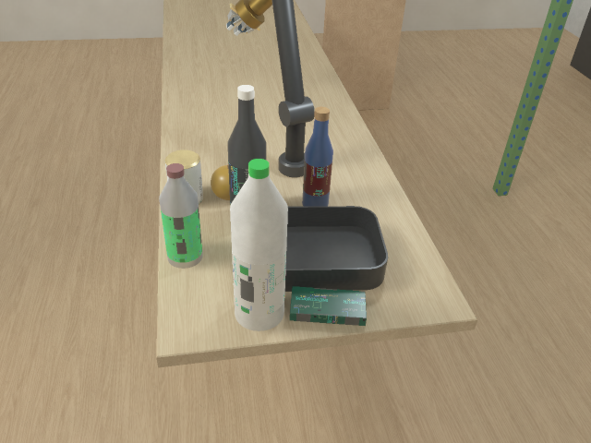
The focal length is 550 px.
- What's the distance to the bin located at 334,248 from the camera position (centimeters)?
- I'd say 112.6 cm.
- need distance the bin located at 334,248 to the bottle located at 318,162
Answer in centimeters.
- ~18.2 cm
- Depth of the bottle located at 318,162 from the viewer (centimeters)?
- About 115.1 cm from the camera.
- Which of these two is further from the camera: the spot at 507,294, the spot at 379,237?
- The spot at 507,294 is deeper.
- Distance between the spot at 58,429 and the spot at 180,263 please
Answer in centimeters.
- Around 82.5 cm.
